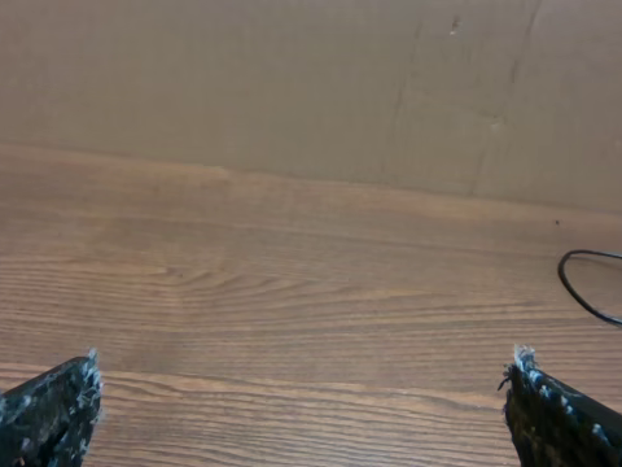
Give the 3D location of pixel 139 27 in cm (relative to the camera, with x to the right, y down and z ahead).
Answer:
(-21.4, -25.6, 51.9)

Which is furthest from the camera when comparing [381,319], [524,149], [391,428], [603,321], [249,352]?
[524,149]

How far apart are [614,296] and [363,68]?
1.316 ft

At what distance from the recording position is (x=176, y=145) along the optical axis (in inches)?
23.32

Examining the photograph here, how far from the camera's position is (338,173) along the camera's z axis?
24.51 inches

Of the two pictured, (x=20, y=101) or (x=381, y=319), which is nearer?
(x=381, y=319)

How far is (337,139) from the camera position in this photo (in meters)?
0.598

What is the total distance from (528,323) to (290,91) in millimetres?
397

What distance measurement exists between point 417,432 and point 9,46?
2.069 ft

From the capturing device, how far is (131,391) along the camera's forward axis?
0.275 metres

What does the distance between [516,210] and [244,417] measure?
517 millimetres

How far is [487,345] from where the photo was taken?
1.189ft

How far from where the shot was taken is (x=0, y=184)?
0.479 metres

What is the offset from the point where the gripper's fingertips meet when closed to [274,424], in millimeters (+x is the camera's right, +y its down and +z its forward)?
(-22, 89, 175)

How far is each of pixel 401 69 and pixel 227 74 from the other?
229 millimetres

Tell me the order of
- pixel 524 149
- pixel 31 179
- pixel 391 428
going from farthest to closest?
pixel 524 149 > pixel 31 179 > pixel 391 428

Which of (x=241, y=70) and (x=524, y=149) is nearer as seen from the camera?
(x=241, y=70)

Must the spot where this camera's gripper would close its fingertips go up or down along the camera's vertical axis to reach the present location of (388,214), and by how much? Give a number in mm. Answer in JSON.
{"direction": "up", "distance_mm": 59}

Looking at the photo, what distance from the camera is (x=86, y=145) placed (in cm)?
58.7

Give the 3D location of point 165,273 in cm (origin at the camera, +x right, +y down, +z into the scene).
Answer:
(-13.4, 3.6, 38.5)

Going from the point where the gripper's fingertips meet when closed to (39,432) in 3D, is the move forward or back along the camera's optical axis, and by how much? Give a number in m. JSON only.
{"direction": "back", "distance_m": 0.021}

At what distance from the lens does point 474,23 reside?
0.534 m

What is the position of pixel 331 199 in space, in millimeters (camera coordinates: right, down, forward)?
(27, -46, 568)

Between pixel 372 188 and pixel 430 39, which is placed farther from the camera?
pixel 372 188

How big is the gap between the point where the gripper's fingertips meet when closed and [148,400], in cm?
21.8

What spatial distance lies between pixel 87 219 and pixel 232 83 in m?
0.254

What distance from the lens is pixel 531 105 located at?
0.587m
